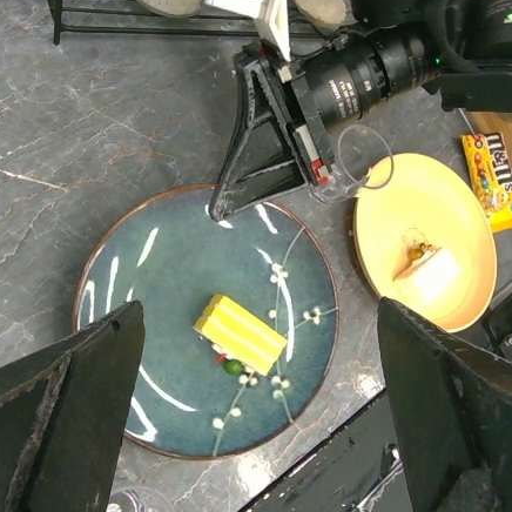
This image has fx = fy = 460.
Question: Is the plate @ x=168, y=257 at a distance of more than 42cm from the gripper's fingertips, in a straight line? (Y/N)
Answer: N

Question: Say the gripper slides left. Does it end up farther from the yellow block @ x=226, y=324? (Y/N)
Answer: N

